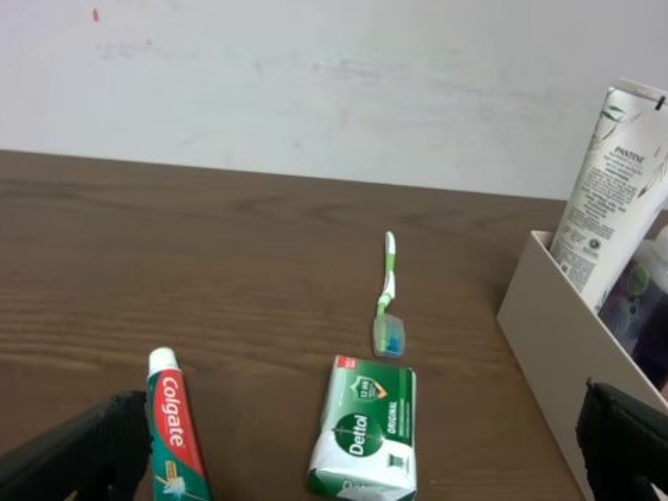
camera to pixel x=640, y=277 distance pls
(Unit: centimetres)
About 30.5 centimetres from the camera.

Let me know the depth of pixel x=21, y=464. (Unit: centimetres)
It's about 6.5 centimetres away.

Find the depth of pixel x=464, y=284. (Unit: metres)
Pixel x=464, y=284 sits about 0.441 metres away.

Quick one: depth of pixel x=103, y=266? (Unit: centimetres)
Roughly 40.5 centimetres.

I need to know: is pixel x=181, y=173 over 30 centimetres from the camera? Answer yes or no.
Yes.

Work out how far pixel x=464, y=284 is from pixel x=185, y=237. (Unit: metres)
About 0.281 metres apart.

